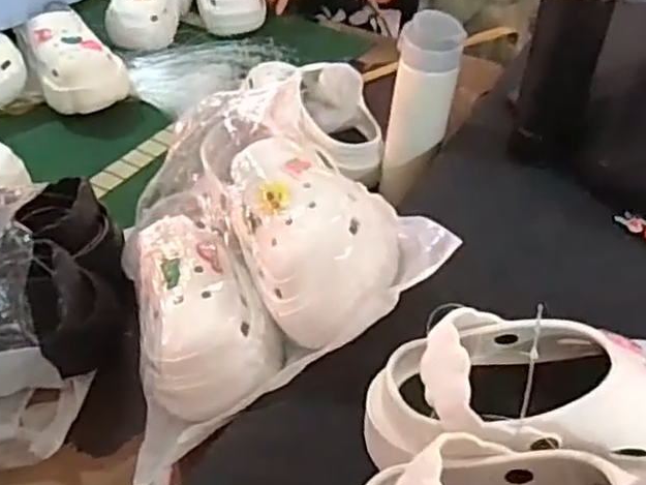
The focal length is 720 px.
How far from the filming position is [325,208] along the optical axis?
56.5cm

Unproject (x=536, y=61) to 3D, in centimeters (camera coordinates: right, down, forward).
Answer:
(21.1, -17.9, 74.2)

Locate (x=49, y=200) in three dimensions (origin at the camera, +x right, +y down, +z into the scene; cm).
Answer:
(-26.9, -4.2, 68.8)

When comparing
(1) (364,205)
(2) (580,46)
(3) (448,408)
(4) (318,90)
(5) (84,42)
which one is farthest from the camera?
(5) (84,42)

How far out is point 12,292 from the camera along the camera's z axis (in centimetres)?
57.8

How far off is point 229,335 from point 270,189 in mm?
121

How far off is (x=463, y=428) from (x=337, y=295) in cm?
14.6

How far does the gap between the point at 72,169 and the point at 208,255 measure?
1.592ft

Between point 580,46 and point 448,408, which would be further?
point 580,46

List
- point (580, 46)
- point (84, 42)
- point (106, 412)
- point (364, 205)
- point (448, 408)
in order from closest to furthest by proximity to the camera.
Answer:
point (448, 408) < point (364, 205) < point (106, 412) < point (580, 46) < point (84, 42)

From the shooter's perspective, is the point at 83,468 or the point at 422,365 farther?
the point at 83,468

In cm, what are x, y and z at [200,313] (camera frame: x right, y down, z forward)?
(-9.7, 5.6, 55.9)

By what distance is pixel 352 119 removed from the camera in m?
0.90

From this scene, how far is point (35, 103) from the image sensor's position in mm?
1024

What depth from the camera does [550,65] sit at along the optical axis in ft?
2.38

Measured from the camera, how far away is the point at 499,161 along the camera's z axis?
790mm

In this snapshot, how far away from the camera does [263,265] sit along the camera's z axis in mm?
582

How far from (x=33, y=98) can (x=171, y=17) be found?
27.6 cm

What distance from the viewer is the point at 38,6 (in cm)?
105.5

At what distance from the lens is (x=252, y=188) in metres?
0.58

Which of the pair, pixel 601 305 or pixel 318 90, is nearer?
pixel 601 305

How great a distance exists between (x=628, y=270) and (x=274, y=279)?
330 mm

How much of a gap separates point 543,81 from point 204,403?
1.520ft
